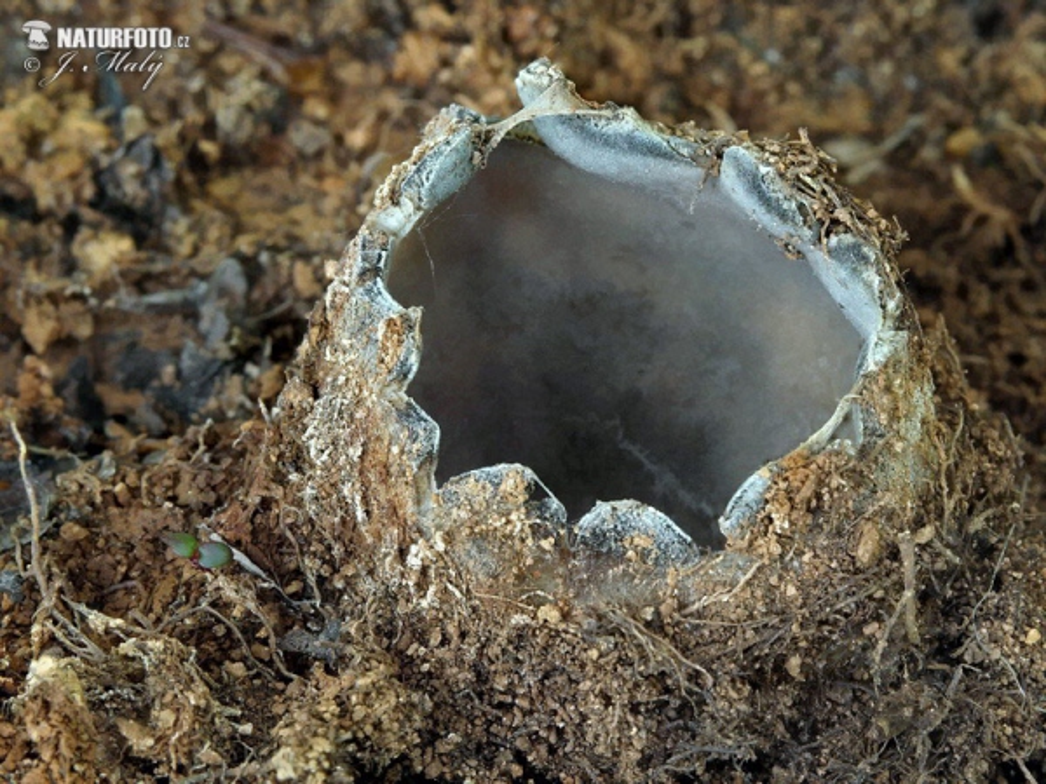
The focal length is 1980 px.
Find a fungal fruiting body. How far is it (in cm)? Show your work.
Pixel: (623, 312)
Edge pixels: (351, 250), (926, 380)
Size in the image = √((926 - 351)² + (380 - 250)²) = 590 px
Real size ≈ 2.1 cm
Distance from the camera = focal length · real size / size in the image = 1980 · 2.1 / 590 = 7.0 cm
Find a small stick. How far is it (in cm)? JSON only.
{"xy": [32, 514], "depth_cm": 6.7}
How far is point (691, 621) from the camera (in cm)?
6.2
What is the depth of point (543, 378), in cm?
7.3
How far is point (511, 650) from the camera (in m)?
0.063
